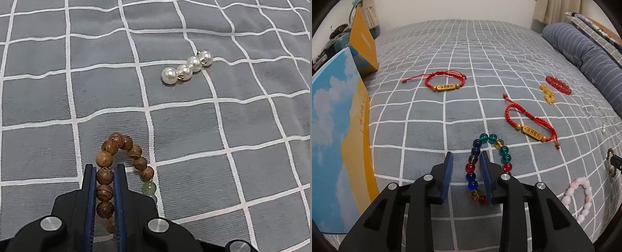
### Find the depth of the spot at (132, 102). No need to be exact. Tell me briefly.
The spot at (132, 102) lies at roughly 17 cm from the camera.

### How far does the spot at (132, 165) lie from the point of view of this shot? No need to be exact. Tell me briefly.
From the lens, the spot at (132, 165) is about 15 cm away.

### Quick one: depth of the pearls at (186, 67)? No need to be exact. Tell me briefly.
The pearls at (186, 67) has a depth from the camera of 19 cm.

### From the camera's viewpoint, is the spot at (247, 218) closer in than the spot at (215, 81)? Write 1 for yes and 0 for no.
1

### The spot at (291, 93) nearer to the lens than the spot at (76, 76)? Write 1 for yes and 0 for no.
0

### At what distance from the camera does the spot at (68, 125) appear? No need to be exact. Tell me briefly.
Looking through the camera, the spot at (68, 125) is about 16 cm away.

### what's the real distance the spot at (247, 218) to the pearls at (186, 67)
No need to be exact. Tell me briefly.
Measured point to point, the spot at (247, 218) and the pearls at (186, 67) are 11 cm apart.

